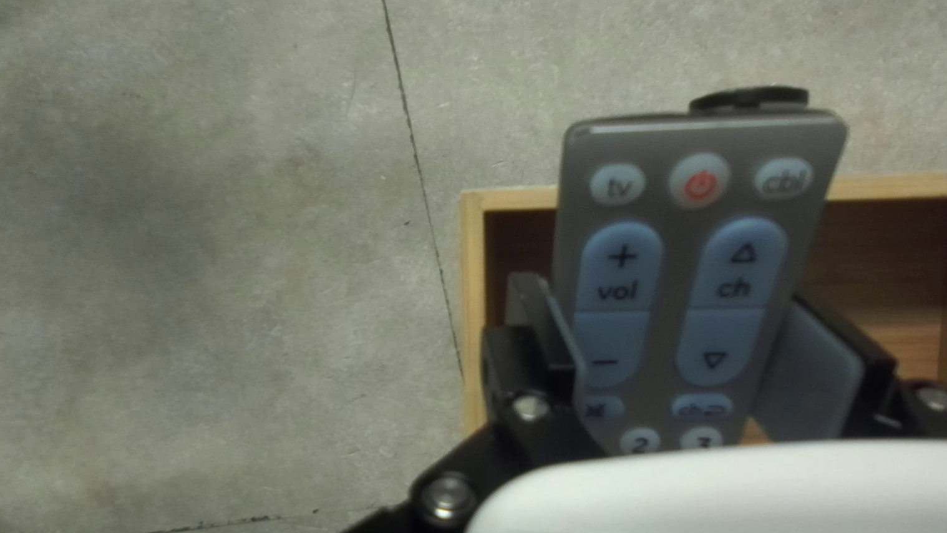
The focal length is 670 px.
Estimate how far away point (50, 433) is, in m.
0.40
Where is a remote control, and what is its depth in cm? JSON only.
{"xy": [695, 186], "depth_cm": 12.1}
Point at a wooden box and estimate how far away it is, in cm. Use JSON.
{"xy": [911, 254], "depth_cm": 21.4}
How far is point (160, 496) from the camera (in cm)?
38.9
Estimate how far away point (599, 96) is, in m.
0.30
